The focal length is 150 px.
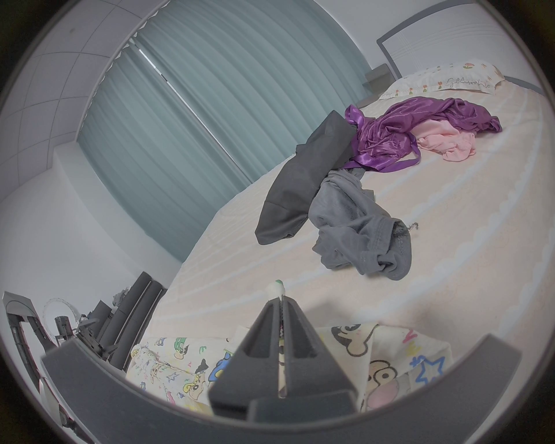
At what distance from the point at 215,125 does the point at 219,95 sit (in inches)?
10.79

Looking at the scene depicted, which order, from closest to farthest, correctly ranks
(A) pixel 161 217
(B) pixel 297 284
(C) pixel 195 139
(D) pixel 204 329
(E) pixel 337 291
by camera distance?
(E) pixel 337 291
(B) pixel 297 284
(D) pixel 204 329
(C) pixel 195 139
(A) pixel 161 217

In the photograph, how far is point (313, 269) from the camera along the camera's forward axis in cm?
19.5

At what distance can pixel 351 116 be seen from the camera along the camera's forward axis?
29.6 centimetres

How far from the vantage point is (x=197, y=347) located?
6.92 inches

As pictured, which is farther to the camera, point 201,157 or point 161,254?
point 161,254

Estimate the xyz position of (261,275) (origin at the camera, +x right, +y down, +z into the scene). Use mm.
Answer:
(-28, 92, 255)

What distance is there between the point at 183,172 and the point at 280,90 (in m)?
1.244

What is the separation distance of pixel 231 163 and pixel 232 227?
3.295 ft

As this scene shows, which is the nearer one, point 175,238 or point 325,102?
point 325,102

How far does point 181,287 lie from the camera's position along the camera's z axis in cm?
47.5

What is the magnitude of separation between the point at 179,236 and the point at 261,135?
1641 millimetres

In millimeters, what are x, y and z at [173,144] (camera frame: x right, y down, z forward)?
(-1044, -790, 1211)

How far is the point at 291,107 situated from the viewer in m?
1.120

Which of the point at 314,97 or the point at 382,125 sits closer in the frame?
the point at 382,125

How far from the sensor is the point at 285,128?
47.66 inches

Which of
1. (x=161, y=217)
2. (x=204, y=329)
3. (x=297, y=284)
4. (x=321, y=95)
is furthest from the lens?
(x=161, y=217)

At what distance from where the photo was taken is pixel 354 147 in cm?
28.9

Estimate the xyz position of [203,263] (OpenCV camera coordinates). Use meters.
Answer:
(-0.273, 0.151, 0.508)

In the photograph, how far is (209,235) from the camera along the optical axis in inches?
30.82

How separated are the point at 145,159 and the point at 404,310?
2.115 metres

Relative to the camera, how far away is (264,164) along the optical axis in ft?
4.483

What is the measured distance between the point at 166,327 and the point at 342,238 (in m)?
0.522
